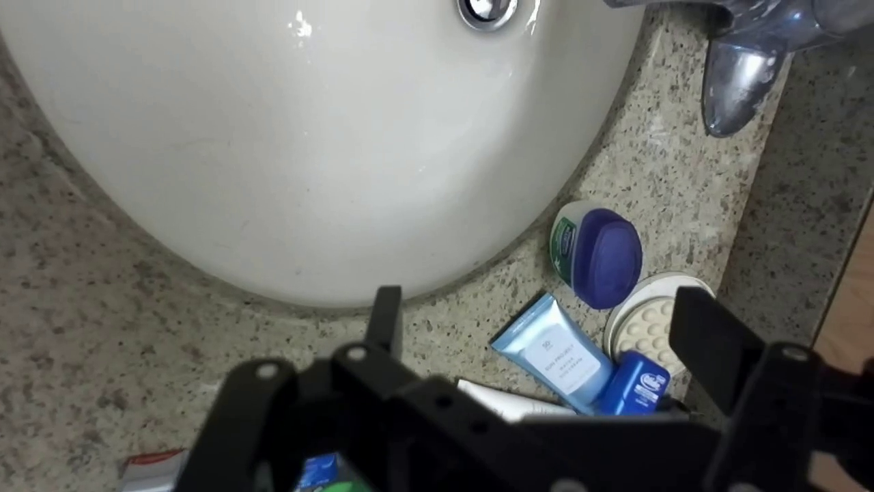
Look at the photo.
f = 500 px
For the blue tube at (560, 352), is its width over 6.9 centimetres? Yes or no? no
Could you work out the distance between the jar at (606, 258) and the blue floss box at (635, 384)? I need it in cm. About 12.0 centimetres, straight-line.
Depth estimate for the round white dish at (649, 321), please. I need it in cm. I'd estimate 34.7 centimetres.
